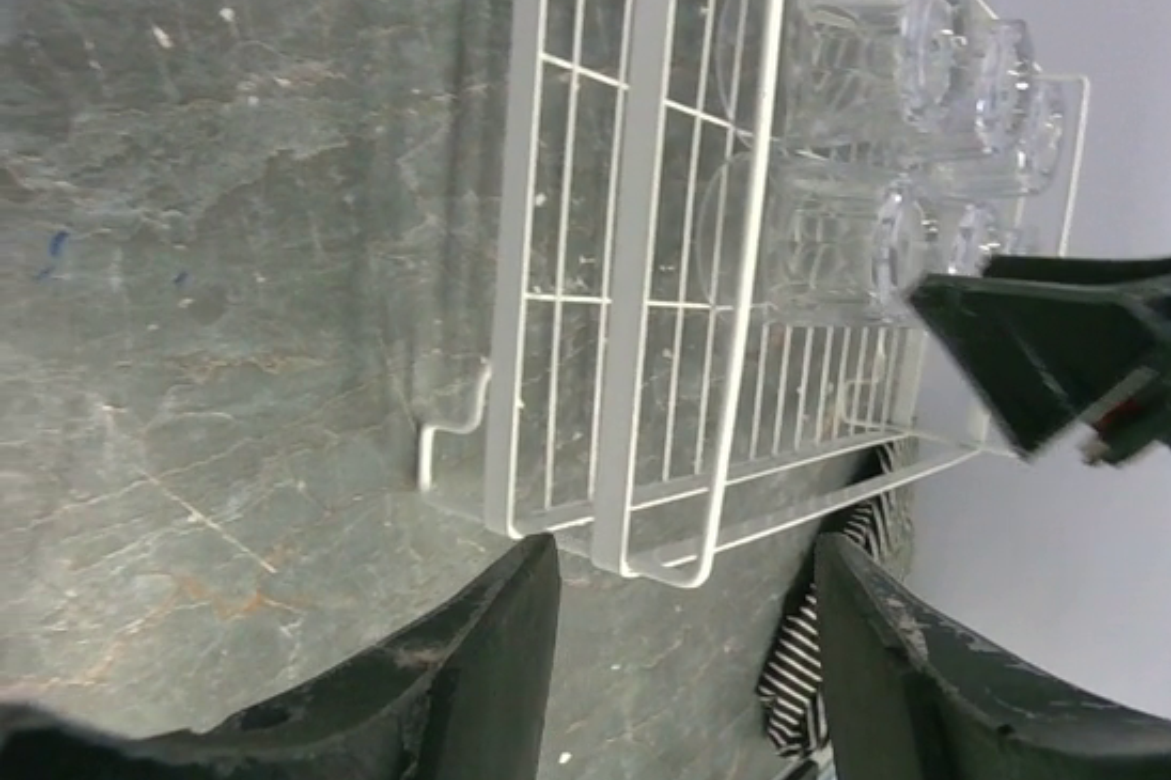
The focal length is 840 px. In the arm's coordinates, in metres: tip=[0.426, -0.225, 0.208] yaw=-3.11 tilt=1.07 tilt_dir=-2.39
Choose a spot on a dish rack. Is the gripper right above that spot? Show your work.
Dish rack: pixel (667, 428)
Spot straight below the gripper: (183, 410)
Error right in the picture ≈ 0.248 m
Error up in the picture ≈ -0.058 m
Picture right, in the arm's axes = (cos(yaw), sin(yaw)) = (cos(-3.11), sin(-3.11)) = (-1.000, -0.032)
Picture up, in the arm's axes = (-sin(yaw), cos(yaw)) = (0.032, -1.000)
Move = error right * picture right + error up * picture up = 0.248 * (-1.000, -0.032) + (-0.058) * (0.032, -1.000) = (-0.250, 0.050) m
New position = tip + move = (0.426, -0.225) + (-0.250, 0.050) = (0.176, -0.175) m
Distance to move = sqrt((-0.250)^2 + 0.050^2) = 0.255 m
Lined up (within 0.02 m)? 0.255 >= 0.02, so no
